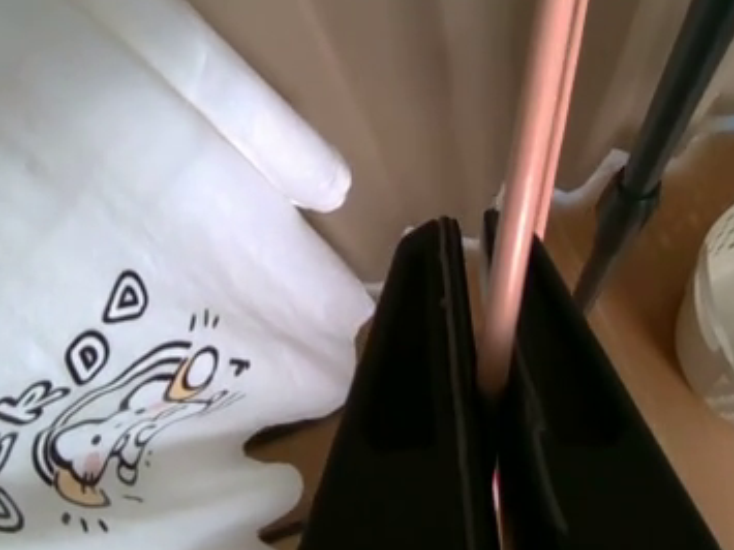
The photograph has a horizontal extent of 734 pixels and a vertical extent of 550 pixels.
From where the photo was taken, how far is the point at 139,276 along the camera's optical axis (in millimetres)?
400

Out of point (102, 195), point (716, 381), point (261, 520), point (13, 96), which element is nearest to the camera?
point (13, 96)

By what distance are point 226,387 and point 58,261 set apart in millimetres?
227

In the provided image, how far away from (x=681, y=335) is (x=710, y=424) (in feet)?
0.58

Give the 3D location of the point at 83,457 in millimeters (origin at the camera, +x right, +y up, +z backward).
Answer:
(-188, -122, -464)

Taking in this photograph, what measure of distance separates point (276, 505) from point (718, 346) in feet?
1.83

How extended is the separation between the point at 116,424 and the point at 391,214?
26.69 inches

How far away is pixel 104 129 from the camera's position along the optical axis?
1.118 ft

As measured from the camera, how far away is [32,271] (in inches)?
13.01

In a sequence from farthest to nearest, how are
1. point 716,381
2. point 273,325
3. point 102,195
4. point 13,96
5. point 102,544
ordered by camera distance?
point 716,381 → point 273,325 → point 102,544 → point 102,195 → point 13,96

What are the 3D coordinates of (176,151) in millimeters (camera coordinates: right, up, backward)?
(-109, 71, -395)

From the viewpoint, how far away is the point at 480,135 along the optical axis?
2.900 feet

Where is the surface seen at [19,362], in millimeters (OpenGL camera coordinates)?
(-170, -43, -343)

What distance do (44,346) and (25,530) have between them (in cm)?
10.8

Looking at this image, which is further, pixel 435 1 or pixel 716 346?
pixel 716 346

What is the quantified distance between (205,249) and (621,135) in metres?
0.82

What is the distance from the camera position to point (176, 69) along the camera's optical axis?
1.217 ft

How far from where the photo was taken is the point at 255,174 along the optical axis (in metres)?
0.48

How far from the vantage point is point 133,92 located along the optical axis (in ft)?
1.14

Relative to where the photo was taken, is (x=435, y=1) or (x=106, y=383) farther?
(x=435, y=1)

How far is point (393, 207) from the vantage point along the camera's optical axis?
1059 millimetres

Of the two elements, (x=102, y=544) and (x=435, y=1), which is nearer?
(x=102, y=544)

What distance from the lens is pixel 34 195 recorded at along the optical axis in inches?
12.53
